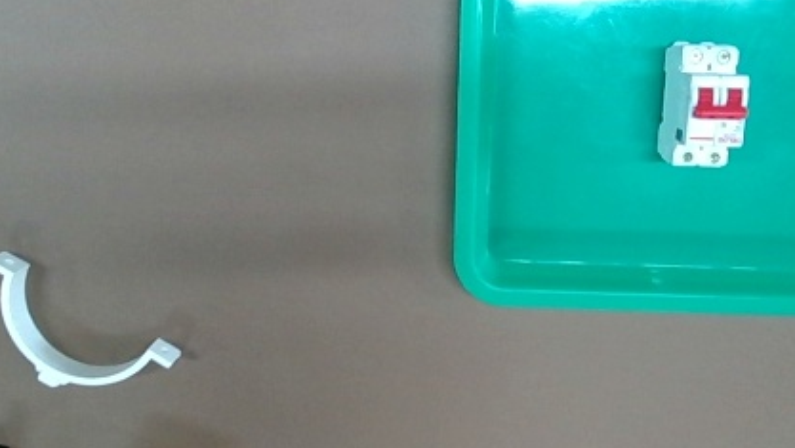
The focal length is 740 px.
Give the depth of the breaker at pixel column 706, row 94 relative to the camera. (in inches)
17.8 in
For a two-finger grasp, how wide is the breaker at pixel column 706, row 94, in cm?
5.8 cm
